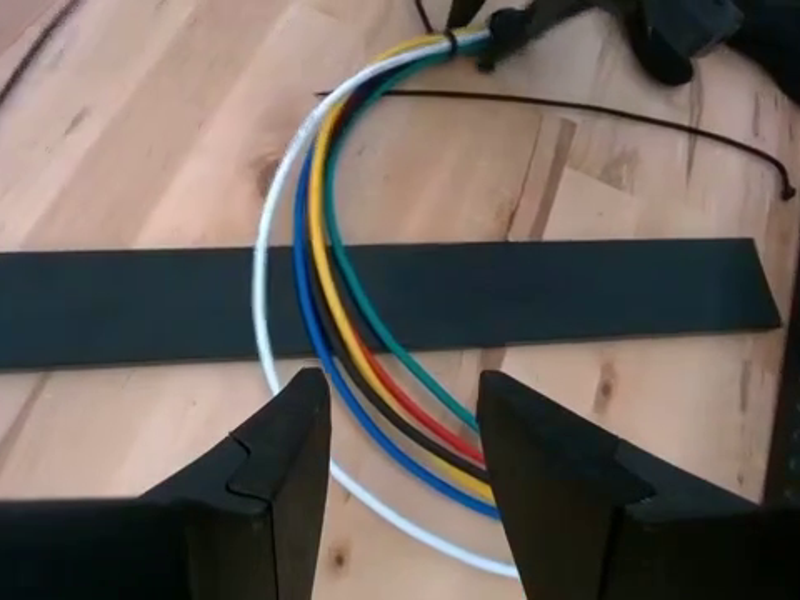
How far does the black strip @ column 19, row 310 sit from the gripper fingertips? Round it. Answer in a sentence.
=> Distance from the claw tips to the black strip @ column 19, row 310 is estimated at 19 centimetres.
